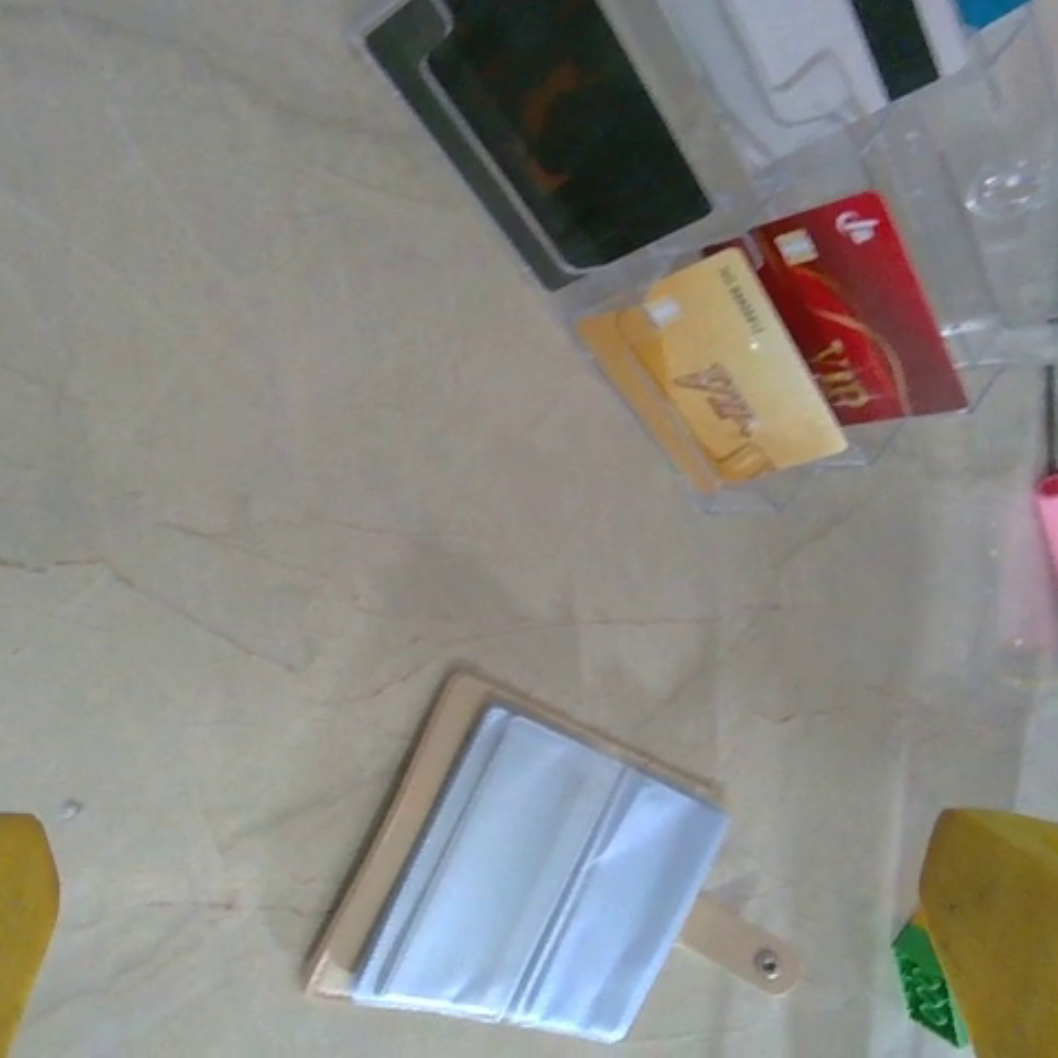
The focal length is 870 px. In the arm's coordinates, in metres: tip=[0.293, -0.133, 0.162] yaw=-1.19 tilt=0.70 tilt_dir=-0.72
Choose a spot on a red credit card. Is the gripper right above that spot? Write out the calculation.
Red credit card: pixel (840, 285)
Where the gripper would land: (119, 606)
Offset right in the image ≈ 0.189 m
Offset up in the image ≈ 0.080 m
Image right, in the arm's axes = (cos(yaw), sin(yaw)) = (cos(-1.19), sin(-1.19)) = (0.372, -0.928)
Image up, in the arm's axes = (-sin(yaw), cos(yaw)) = (0.928, 0.372)
Move = offset right × image right + offset up × image up = 0.189 × (0.372, -0.928) + 0.080 × (0.928, 0.372) = (0.145, -0.146) m
Target = tip + move = (0.293, -0.133) + (0.145, -0.146) = (0.438, -0.279) m
Length of the move = √(0.145² + (-0.146)²) = 0.206 m
Lined up (within 0.02 m)? 0.206 ≥ 0.02, so no
